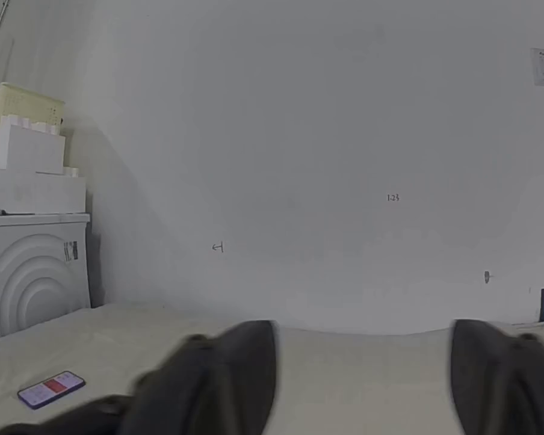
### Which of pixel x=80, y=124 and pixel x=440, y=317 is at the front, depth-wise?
It looks like pixel x=440, y=317 is nearer.

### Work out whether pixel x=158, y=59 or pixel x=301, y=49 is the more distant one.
Pixel x=158, y=59, it's more distant.

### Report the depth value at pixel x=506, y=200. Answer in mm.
980 mm from the camera.

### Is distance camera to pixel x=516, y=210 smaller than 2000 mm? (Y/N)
Y

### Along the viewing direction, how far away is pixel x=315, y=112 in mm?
Approximately 1174 mm.

